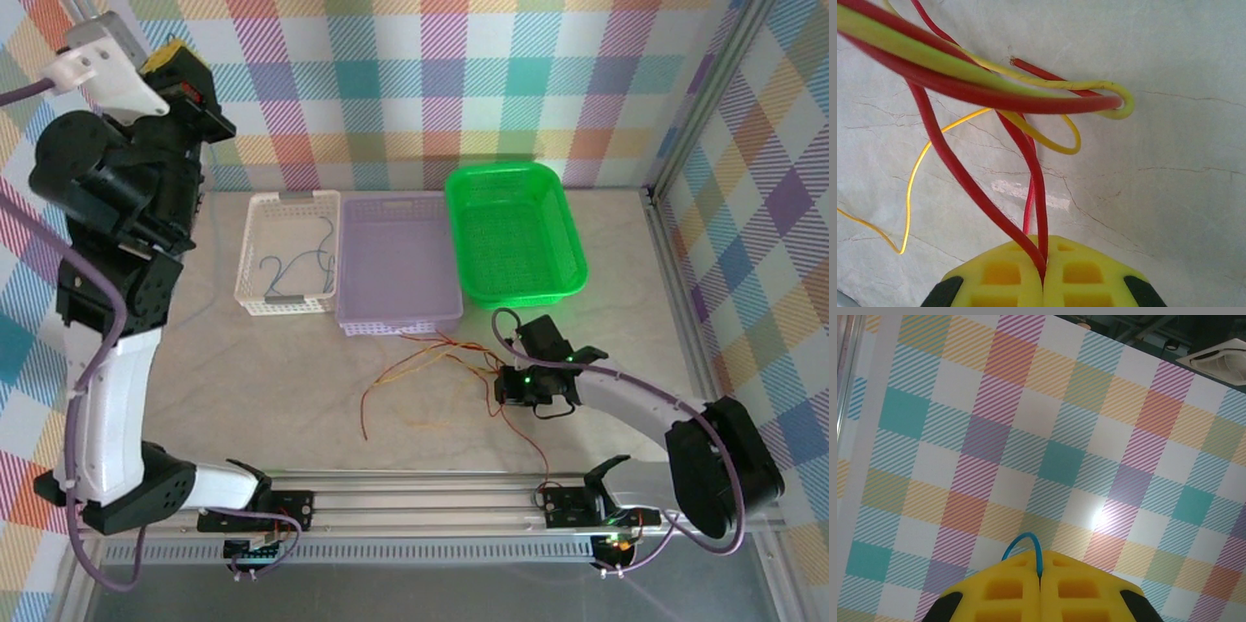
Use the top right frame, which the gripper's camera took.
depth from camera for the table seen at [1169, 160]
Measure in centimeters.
Somewhere near 9.0 centimetres.
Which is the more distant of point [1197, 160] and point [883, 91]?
Point [883, 91] is further away.
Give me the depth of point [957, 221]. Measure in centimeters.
Somewhere near 14.3 centimetres.
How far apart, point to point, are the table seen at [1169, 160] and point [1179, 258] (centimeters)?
Around 3.9 centimetres.
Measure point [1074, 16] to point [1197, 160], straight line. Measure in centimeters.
Around 6.8 centimetres.
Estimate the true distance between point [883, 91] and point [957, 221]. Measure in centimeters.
The distance is about 8.8 centimetres.
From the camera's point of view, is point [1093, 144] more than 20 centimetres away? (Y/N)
N
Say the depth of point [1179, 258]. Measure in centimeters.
Estimated at 9.5 centimetres.
